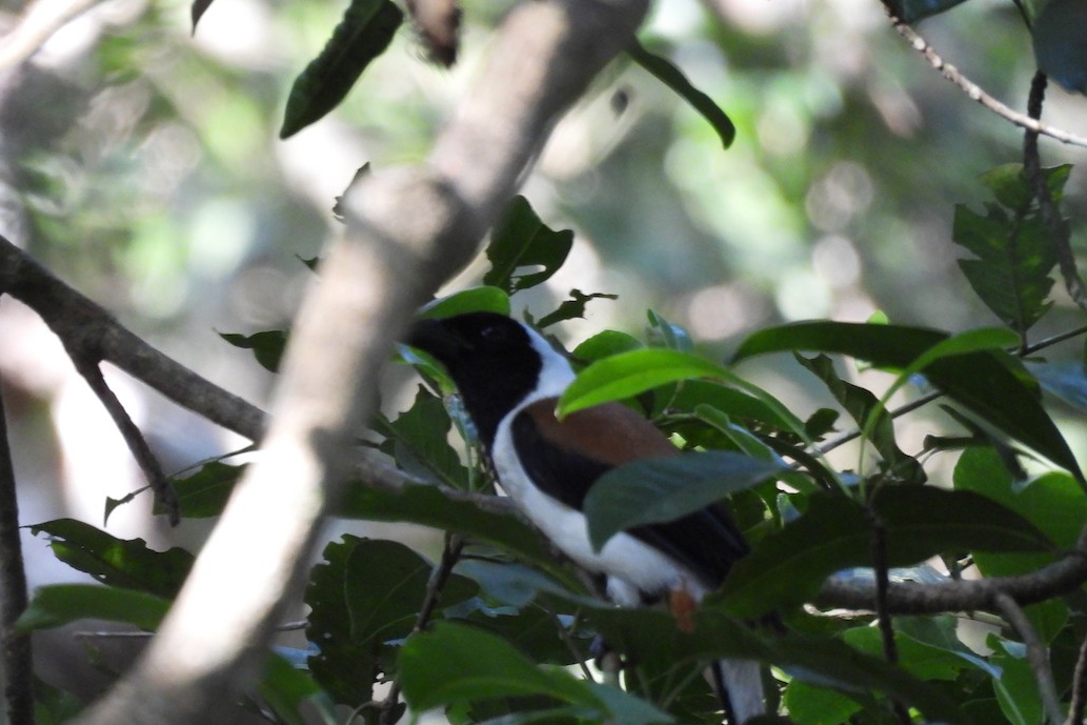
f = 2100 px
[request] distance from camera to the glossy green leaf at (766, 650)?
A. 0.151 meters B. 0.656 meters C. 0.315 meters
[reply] B
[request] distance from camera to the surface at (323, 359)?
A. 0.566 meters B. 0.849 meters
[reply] A
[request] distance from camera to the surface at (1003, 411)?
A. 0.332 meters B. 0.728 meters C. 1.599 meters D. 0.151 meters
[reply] B
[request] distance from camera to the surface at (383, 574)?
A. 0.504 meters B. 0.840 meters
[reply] B
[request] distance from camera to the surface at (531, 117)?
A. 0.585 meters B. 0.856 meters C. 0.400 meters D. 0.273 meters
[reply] A
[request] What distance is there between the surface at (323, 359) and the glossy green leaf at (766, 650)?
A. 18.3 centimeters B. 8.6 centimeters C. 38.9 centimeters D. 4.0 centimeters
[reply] A
